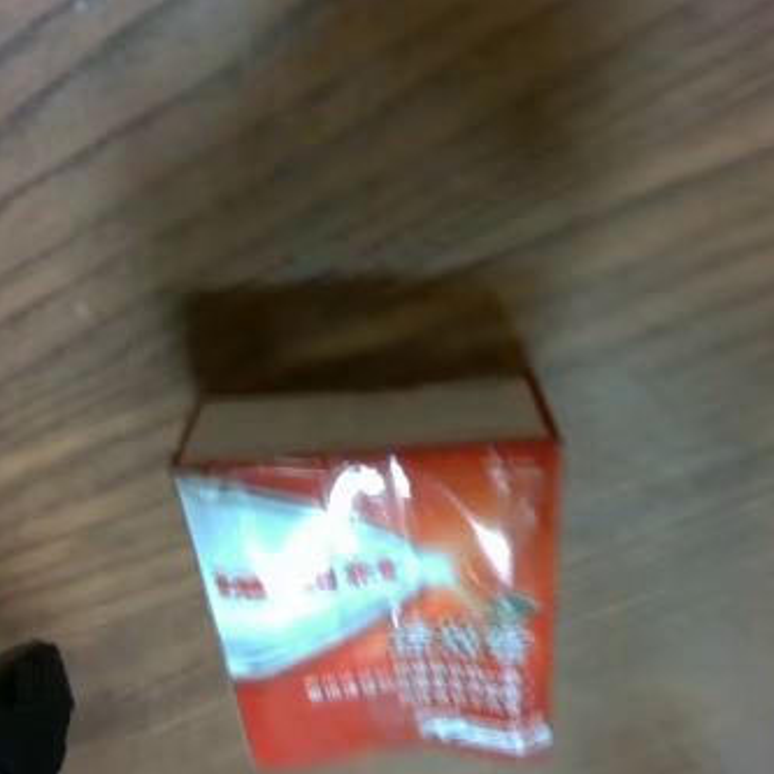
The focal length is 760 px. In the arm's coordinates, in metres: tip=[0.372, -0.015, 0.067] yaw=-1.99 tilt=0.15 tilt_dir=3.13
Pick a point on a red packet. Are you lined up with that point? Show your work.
Red packet: at (368, 498)
Going straight down, the gripper lands at: (401, 465)
Error right in the image ~ -0.006 m
Error up in the image ~ -0.006 m
Image right, in the arm's axes = (cos(yaw), sin(yaw)) = (cos(-1.99), sin(-1.99)) = (-0.407, -0.913)
Image up, in the arm's axes = (-sin(yaw), cos(yaw)) = (0.913, -0.407)
Move = error right * image right + error up * image up = -0.006 * (-0.407, -0.913) + (-0.006) * (0.913, -0.407) = (-0.003, 0.008) m
New position = tip + move = (0.372, -0.015) + (-0.003, 0.008) = (0.369, -0.007) m
Distance to move = sqrt((-0.003)**2 + 0.008**2) = 0.009 m
Lined up (within 0.02 m)? 0.009 < 0.02, so yes
